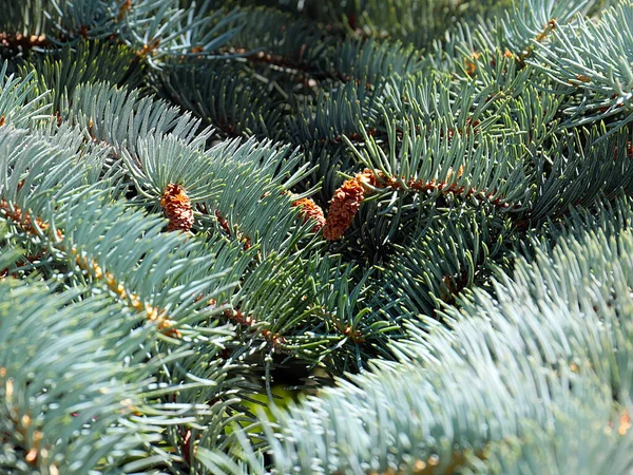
**Question:** How long is the orange pine cone @ x=347, y=204, as best you can tell? A rough figure will do.
**Answer:** around 1 inch

